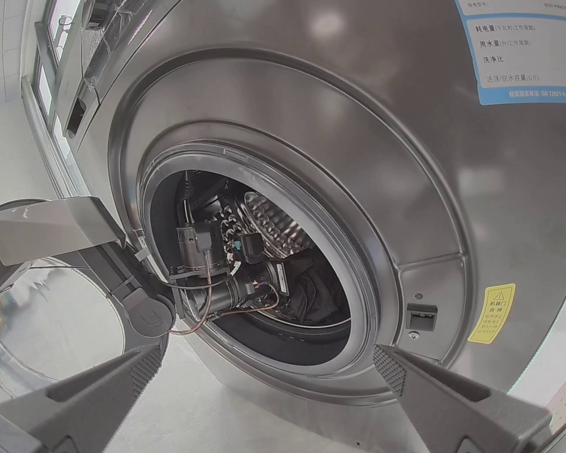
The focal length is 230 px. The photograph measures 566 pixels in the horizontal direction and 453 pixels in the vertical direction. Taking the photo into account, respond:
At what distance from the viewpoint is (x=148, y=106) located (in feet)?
0.57

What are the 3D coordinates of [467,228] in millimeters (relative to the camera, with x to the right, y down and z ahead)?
(97, 1, 102)

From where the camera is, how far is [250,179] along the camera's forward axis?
0.16 metres

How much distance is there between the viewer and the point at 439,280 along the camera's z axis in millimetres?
128

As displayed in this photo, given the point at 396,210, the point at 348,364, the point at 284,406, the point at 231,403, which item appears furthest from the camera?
the point at 231,403

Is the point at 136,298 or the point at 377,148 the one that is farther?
the point at 136,298

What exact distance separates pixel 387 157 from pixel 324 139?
0.117 ft

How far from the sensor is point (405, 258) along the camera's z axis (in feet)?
0.45

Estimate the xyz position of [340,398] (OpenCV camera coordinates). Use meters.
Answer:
(0.083, 0.236, 0.267)

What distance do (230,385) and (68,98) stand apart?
0.73m

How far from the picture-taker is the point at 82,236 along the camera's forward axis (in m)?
0.19

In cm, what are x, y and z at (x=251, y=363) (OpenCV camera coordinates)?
(-5.2, 24.1, 36.2)

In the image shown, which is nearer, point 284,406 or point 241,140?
point 241,140

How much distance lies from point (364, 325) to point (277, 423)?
50.6 cm

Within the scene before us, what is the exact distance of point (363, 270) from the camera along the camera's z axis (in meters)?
0.15

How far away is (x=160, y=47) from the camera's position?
0.416ft

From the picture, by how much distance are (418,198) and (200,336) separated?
1.463 ft

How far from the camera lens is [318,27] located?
0.286 ft

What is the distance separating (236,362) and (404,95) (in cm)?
45.1

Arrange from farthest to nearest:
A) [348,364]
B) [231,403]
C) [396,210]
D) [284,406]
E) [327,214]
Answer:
[231,403] > [284,406] > [348,364] > [327,214] > [396,210]

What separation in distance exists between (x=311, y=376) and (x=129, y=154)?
1.195 feet

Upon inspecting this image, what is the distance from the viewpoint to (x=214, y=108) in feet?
0.48

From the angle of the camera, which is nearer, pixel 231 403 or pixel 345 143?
pixel 345 143
